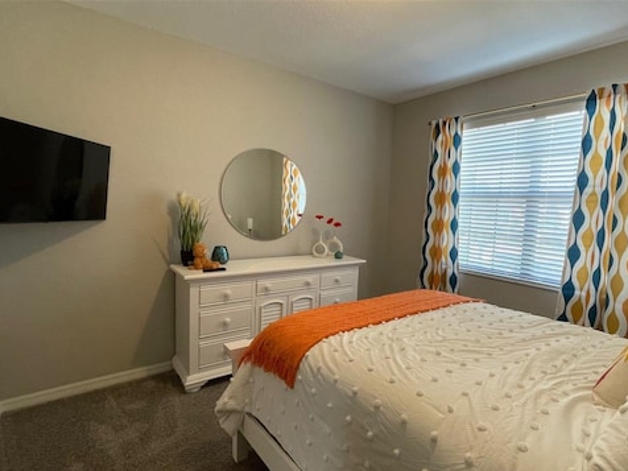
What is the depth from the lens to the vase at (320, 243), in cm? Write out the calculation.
Edges: (320, 231), (320, 257)
True size parallel to the image plane ≈ 24.6 cm
Size in the image = 257 − 231 = 26 px
Focal length ≈ 350 px
Depth = focal length × true size / size in the image = 350 × 24.6 / 26 = 331.2 cm
